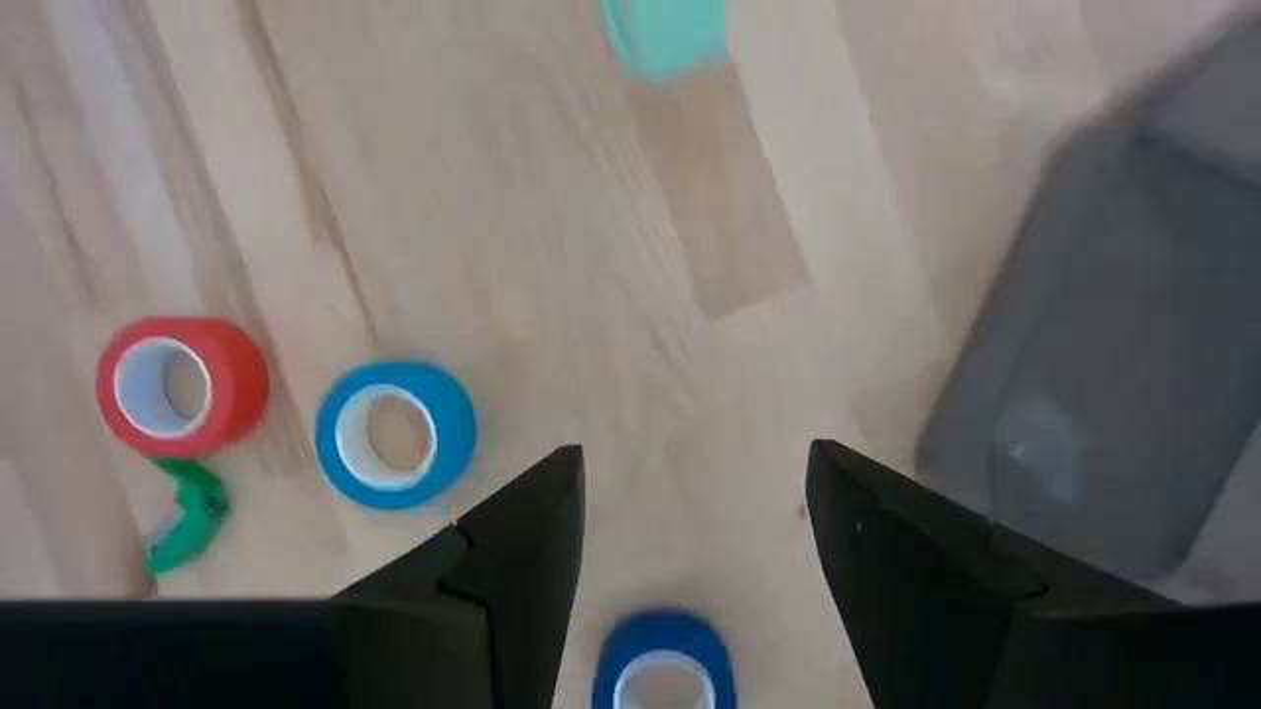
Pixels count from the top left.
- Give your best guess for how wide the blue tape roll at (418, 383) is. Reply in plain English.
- The estimated width of the blue tape roll at (418, 383) is 6.4 cm.
